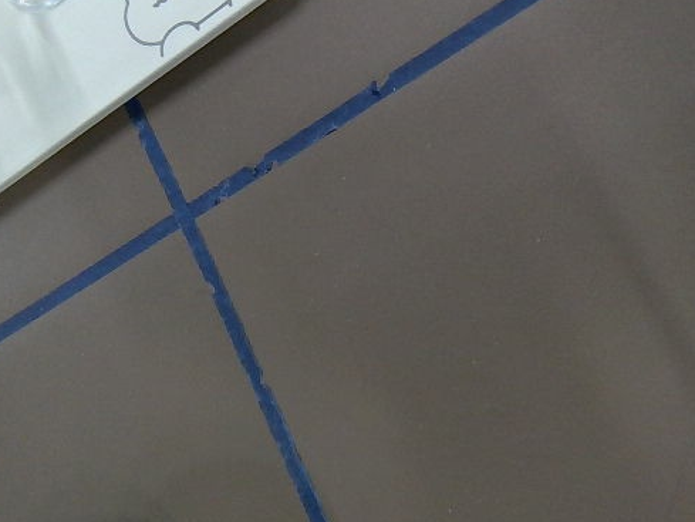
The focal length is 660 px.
Operator: Say the depth of pixel x=557, y=327.
Options: 0.555 m | 0.306 m
Robot: 0.306 m
Operator: how far behind pixel x=582, y=333, depth-wise, is pixel x=172, y=450?
Options: 0.069 m | 0.033 m | 0.144 m | 0.299 m
Robot: 0.069 m
Operator: Is pixel x=30, y=307 more distant from the camera than 0.56 m?
Options: Yes | No
Robot: No
Operator: Estimate the distance between the camera and pixel x=520, y=124.
Options: 1.520 m | 0.897 m | 0.313 m | 0.530 m
Robot: 0.313 m
Operator: If I drew a straight line from pixel x=4, y=477 to pixel x=520, y=124, how long would it be?
Options: 0.641 m | 0.370 m
Robot: 0.370 m
Operator: Of pixel x=509, y=104 and pixel x=4, y=477, which sits deeper in the scene?
Options: pixel x=4, y=477 | pixel x=509, y=104
Robot: pixel x=4, y=477
